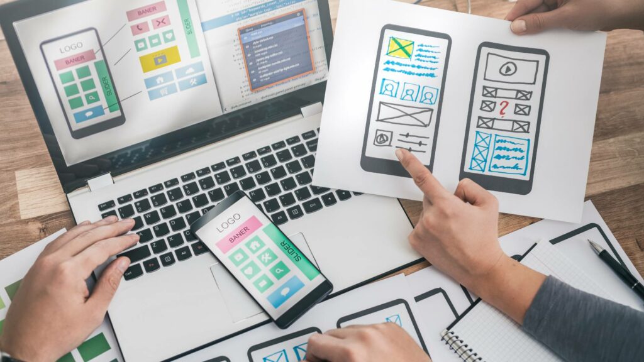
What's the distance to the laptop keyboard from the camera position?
753 mm
